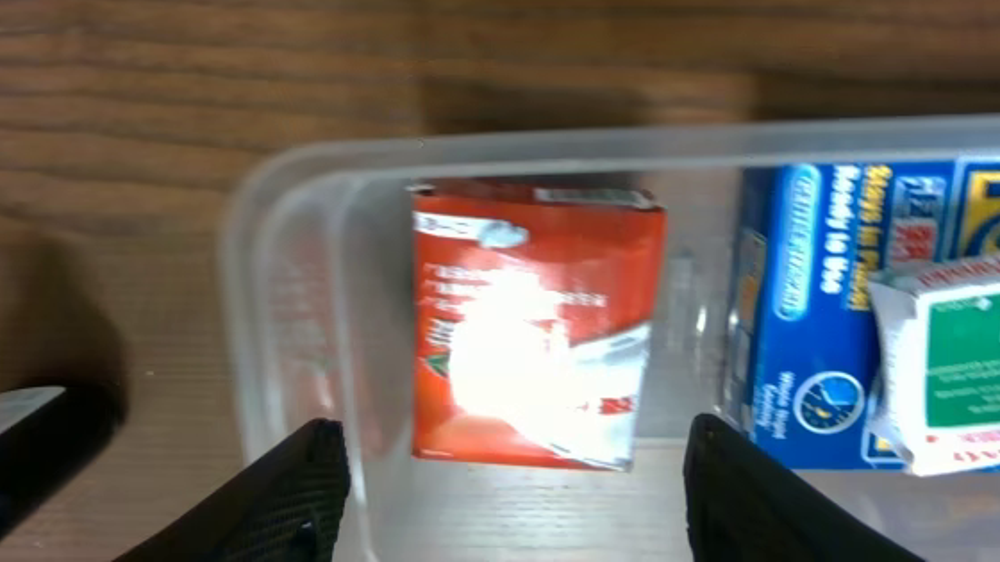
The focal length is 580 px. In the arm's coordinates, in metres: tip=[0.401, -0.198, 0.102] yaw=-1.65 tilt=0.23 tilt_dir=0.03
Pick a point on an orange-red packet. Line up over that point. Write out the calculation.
Orange-red packet: pixel (538, 256)
Spot straight below the gripper: (503, 306)
Gap right in the image: about 0.010 m
Gap up in the image: about 0.015 m
Image right, in the arm's axes = (cos(yaw), sin(yaw)) = (cos(-1.65), sin(-1.65)) = (-0.079, -0.997)
Image up, in the arm's axes = (-sin(yaw), cos(yaw)) = (0.997, -0.079)
Move = gap right * image right + gap up * image up = 0.010 * (-0.079, -0.997) + 0.015 * (0.997, -0.079) = (0.014, -0.011) m
New position = tip + move = (0.401, -0.198) + (0.014, -0.011) = (0.415, -0.209) m
Distance to move = sqrt(0.014^2 + (-0.011)^2) = 0.018 m
Already lined up (within 0.02 m)? 0.018 < 0.02, so yes
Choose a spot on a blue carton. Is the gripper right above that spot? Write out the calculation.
Blue carton: pixel (843, 220)
Spot straight below the gripper: (503, 306)
Gap right in the image: about 0.094 m
Gap up in the image: about 0.025 m
Image right, in the arm's axes = (cos(yaw), sin(yaw)) = (cos(-1.65), sin(-1.65)) = (-0.079, -0.997)
Image up, in the arm's axes = (-sin(yaw), cos(yaw)) = (0.997, -0.079)
Move = gap right * image right + gap up * image up = 0.094 * (-0.079, -0.997) + 0.025 * (0.997, -0.079) = (0.017, -0.096) m
New position = tip + move = (0.401, -0.198) + (0.017, -0.096) = (0.418, -0.294) m
Distance to move = sqrt(0.017^2 + (-0.096)^2) = 0.097 m
Lined up (within 0.02 m)? 0.097 >= 0.02, so no
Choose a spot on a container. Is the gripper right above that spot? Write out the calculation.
Container: pixel (315, 238)
Spot straight below the gripper: (503, 306)
Gap right in the image: about -0.067 m
Gap up in the image: about 0.009 m
Image right, in the arm's axes = (cos(yaw), sin(yaw)) = (cos(-1.65), sin(-1.65)) = (-0.079, -0.997)
Image up, in the arm's axes = (-sin(yaw), cos(yaw)) = (0.997, -0.079)
Move = gap right * image right + gap up * image up = -0.067 * (-0.079, -0.997) + 0.009 * (0.997, -0.079) = (0.014, 0.066) m
New position = tip + move = (0.401, -0.198) + (0.014, 0.066) = (0.415, -0.132) m
Distance to move = sqrt(0.014^2 + 0.066^2) = 0.067 m
Lined up (within 0.02 m)? 0.067 >= 0.02, so no
